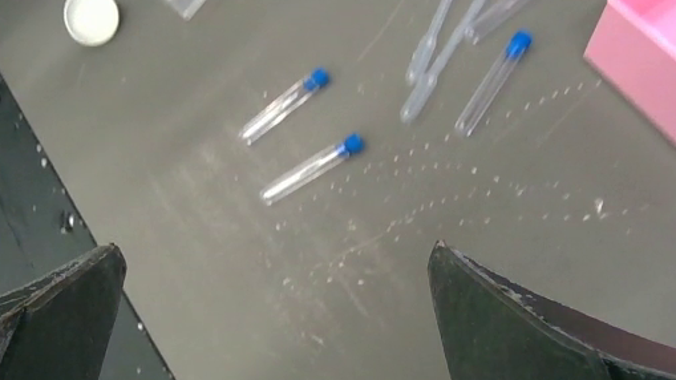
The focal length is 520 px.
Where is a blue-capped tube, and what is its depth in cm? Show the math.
Location: (351, 145)
Opposite edges: (262, 198), (362, 139)
Size in the image = sqrt((362 - 262)**2 + (198 - 139)**2) = 116 px
Real size ~ 8.9 cm
Distance = focal length * real size / size in the image = 520 * 8.9 / 116 = 39.9 cm
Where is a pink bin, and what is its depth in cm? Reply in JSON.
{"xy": [650, 45], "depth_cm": 29.2}
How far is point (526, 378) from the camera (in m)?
0.092
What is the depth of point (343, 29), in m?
0.423
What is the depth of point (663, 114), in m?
0.323
